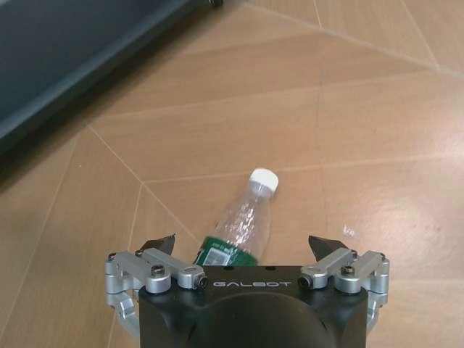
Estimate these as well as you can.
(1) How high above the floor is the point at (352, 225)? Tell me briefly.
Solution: The point at (352, 225) is 0.0 centimetres above the floor.
